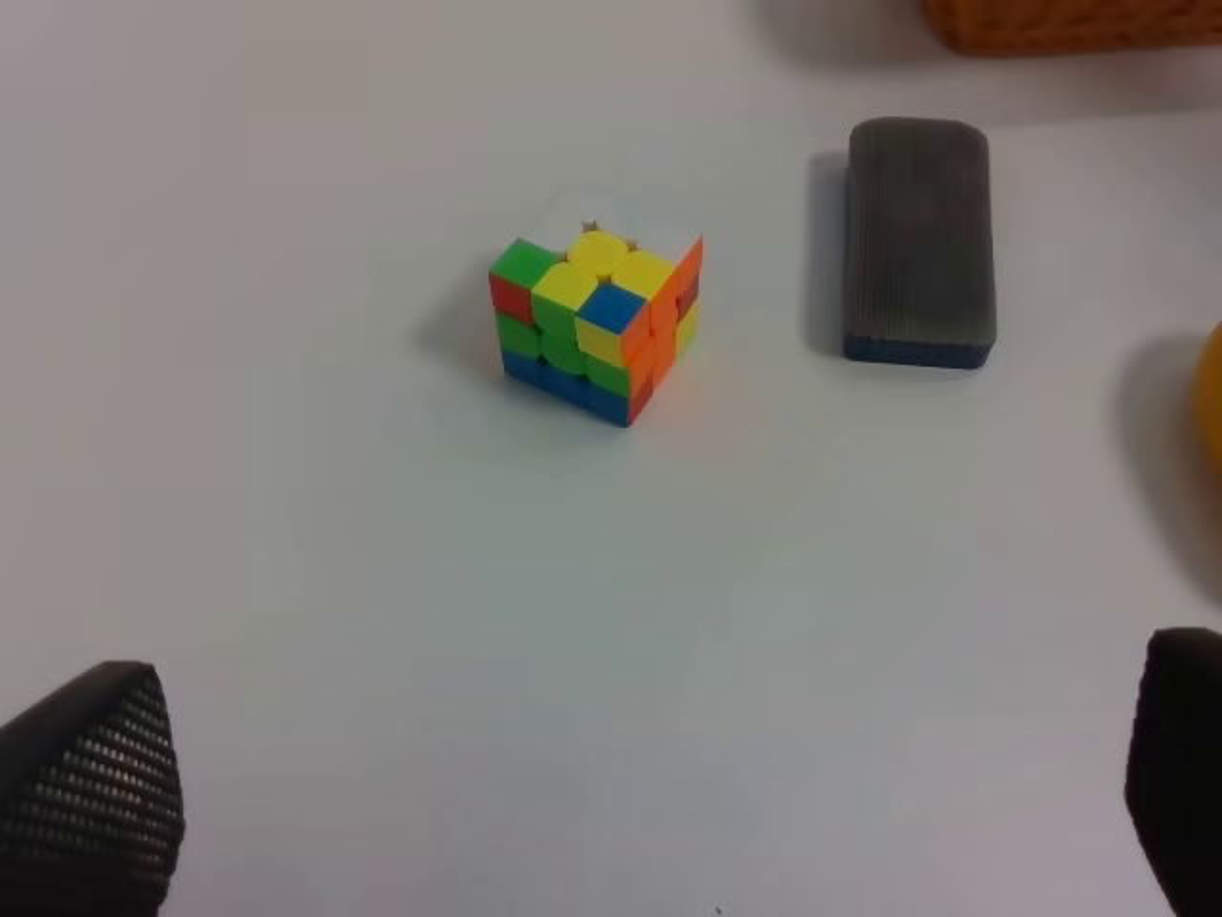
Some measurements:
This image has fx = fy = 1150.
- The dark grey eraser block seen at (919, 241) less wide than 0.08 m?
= yes
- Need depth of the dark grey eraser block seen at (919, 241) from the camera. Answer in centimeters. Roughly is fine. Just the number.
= 32
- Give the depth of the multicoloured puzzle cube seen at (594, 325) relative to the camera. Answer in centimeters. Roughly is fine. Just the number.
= 27
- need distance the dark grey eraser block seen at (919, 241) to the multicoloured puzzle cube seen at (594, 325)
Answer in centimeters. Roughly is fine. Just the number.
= 11
